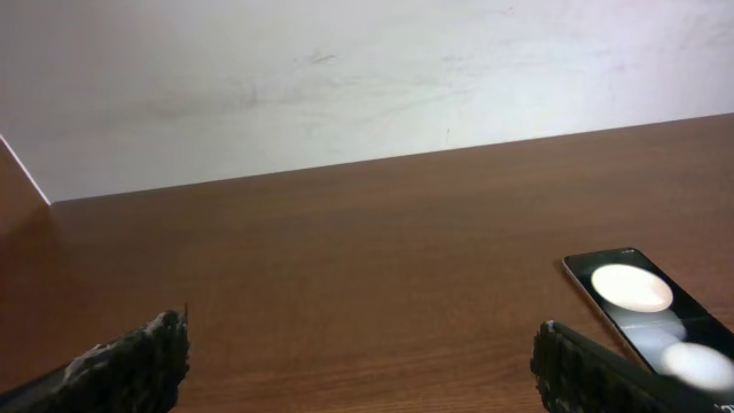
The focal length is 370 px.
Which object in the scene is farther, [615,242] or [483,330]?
[615,242]

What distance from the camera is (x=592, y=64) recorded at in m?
0.57

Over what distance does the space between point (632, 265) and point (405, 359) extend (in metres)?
0.23

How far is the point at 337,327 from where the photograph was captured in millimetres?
328

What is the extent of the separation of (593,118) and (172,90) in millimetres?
676

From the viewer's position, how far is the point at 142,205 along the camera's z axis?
1.985 ft

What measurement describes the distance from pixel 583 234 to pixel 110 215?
0.67 meters

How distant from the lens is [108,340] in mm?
352

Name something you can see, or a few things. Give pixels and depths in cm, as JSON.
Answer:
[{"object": "phone", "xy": [642, 301], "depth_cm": 30.2}]

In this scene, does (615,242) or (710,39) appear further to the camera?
(710,39)

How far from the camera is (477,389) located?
0.857 feet

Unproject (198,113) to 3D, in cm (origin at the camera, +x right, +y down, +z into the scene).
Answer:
(-26.8, -15.0, 58.8)

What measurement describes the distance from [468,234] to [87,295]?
43.7cm

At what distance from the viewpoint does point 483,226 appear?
431mm

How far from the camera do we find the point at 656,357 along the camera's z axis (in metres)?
0.26

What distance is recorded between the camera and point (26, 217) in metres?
0.61

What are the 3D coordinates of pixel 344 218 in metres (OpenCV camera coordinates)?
(-0.030, 0.014, 0.487)

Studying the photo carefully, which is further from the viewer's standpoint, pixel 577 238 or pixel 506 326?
pixel 577 238
